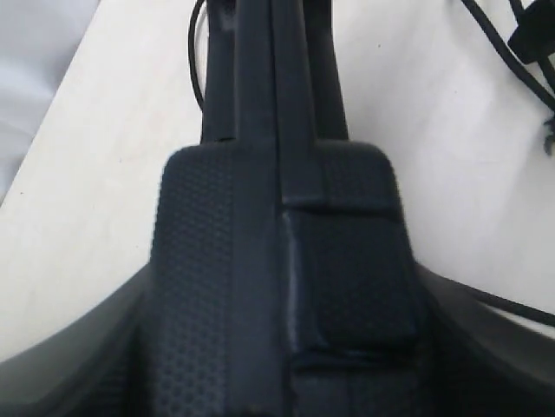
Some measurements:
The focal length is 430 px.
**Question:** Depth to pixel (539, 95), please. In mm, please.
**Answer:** 302 millimetres

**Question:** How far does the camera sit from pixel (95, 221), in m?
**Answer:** 0.471 metres

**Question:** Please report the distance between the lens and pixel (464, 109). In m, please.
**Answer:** 0.327 metres

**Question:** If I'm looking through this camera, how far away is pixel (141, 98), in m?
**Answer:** 0.492 metres

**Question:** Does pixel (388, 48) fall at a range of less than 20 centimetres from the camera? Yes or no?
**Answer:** no

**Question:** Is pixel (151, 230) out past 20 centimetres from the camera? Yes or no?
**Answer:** yes

